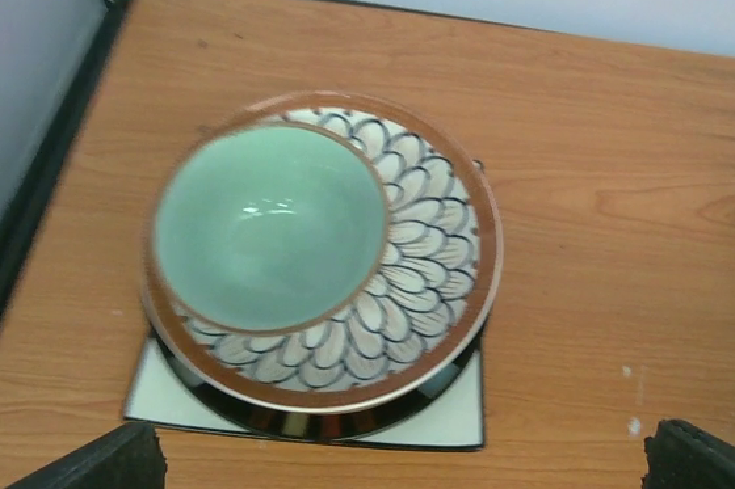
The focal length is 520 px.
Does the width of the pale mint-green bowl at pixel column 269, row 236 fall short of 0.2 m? yes
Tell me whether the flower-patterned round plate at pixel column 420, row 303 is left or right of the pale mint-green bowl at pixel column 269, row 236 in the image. right
